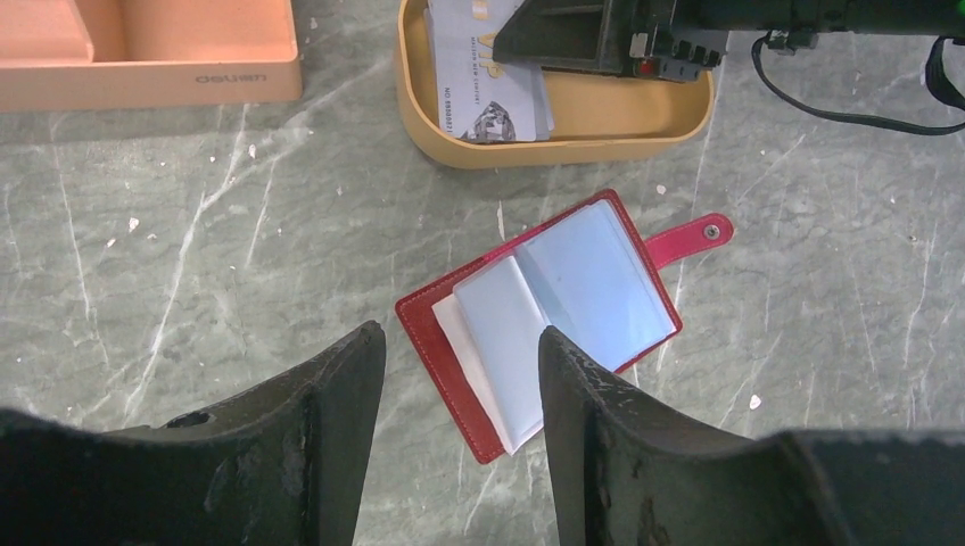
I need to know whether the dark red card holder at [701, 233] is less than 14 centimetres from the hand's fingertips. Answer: nope
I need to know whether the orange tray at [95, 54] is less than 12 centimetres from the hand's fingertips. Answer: nope
